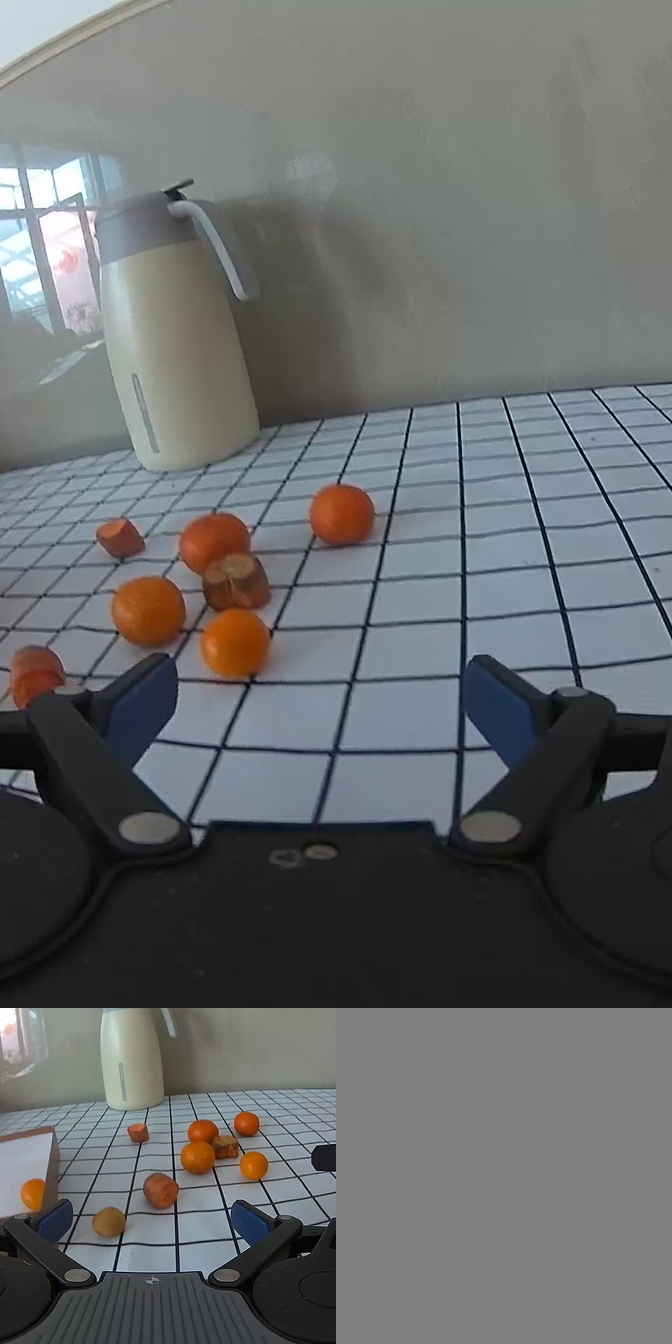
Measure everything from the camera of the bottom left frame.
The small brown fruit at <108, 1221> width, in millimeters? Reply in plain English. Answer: From the image, the width of the small brown fruit at <108, 1221> is estimated at 28 millimeters.
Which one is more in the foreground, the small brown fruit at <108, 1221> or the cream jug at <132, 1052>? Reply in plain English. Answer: Of the two, the small brown fruit at <108, 1221> and the cream jug at <132, 1052>, the one nearest the camera is the small brown fruit.
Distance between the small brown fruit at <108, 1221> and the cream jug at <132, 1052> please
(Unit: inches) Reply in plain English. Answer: The segment joining the small brown fruit at <108, 1221> and the cream jug at <132, 1052> has a length of 15.0 inches.
